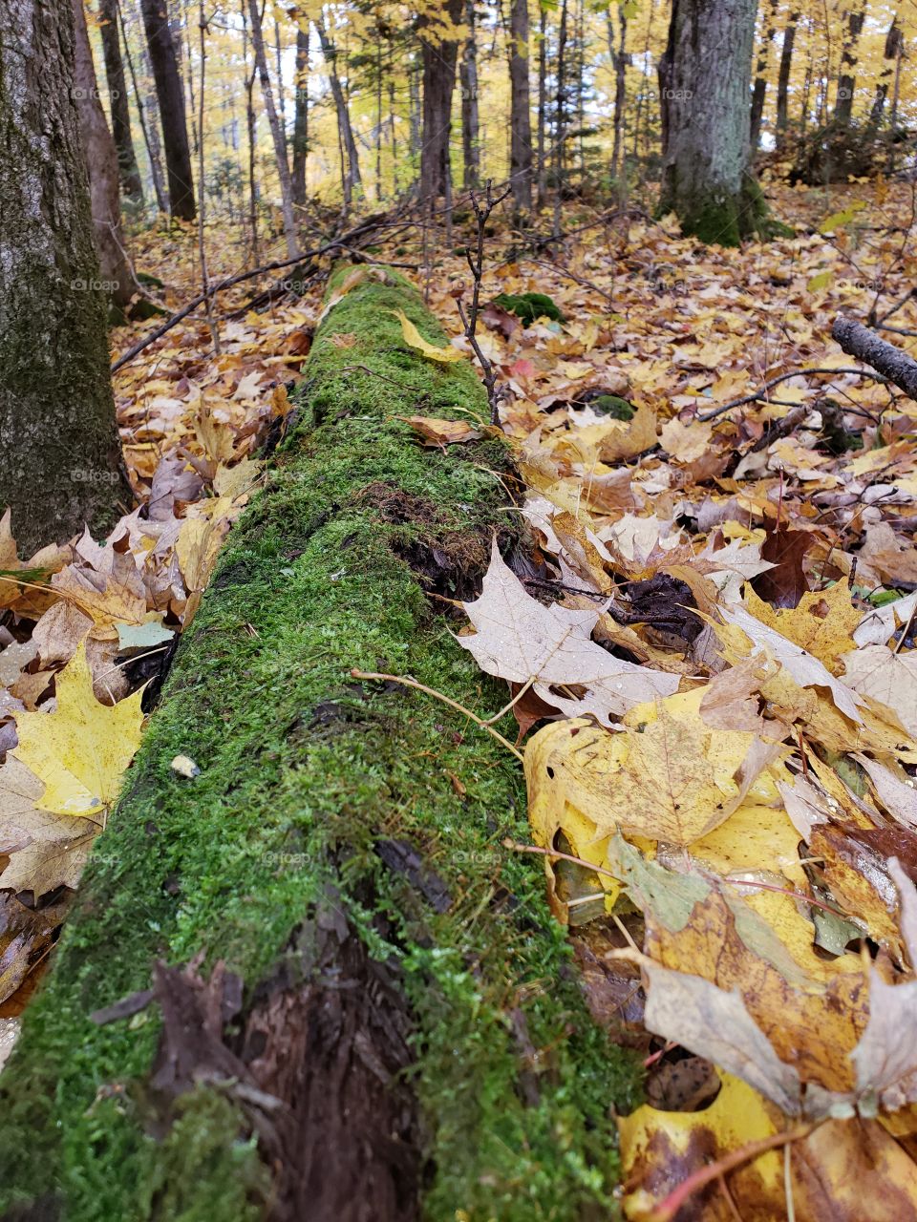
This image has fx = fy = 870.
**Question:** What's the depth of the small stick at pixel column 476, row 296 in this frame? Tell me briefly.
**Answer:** 37.2 inches, roughly.

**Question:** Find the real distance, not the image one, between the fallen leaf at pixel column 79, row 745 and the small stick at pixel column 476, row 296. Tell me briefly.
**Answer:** Around 25.7 inches.

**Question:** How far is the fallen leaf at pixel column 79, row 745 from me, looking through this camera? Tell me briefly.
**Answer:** I'd say 19.9 inches.

